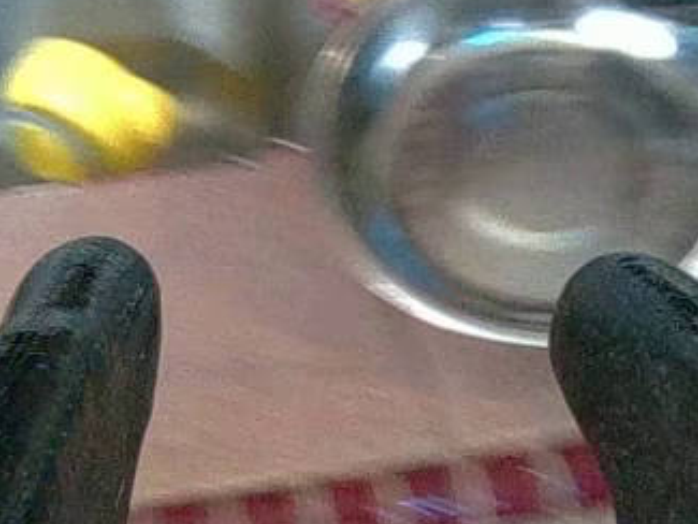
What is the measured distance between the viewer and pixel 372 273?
0.238 m

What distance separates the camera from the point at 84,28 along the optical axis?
58.7 centimetres

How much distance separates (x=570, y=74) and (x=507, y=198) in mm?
44

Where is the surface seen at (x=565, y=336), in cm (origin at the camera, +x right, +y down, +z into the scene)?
(2.6, 0.9, 10.7)

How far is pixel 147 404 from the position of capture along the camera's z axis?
10.1 cm

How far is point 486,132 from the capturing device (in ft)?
0.928

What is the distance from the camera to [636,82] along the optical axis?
0.879 feet

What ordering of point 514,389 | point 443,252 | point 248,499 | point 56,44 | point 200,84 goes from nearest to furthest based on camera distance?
point 248,499, point 514,389, point 443,252, point 56,44, point 200,84

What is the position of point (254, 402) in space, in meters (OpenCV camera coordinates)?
(-0.025, 0.036, 0.227)

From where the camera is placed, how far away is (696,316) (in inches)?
3.39

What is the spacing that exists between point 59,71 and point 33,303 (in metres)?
0.486

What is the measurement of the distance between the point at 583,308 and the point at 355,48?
18.4cm

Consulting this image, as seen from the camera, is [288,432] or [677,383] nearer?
[677,383]

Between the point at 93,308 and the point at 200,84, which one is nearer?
the point at 93,308

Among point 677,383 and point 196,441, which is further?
point 196,441

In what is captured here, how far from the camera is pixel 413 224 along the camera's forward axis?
0.259m

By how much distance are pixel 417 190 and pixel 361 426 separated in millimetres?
80

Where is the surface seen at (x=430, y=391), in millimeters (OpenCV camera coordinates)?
(21, 34, 230)

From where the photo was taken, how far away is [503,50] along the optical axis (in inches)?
10.98

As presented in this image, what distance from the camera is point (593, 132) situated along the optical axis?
0.277m

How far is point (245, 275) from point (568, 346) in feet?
0.555

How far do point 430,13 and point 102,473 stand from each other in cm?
21.8

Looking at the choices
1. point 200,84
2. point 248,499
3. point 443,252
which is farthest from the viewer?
point 200,84
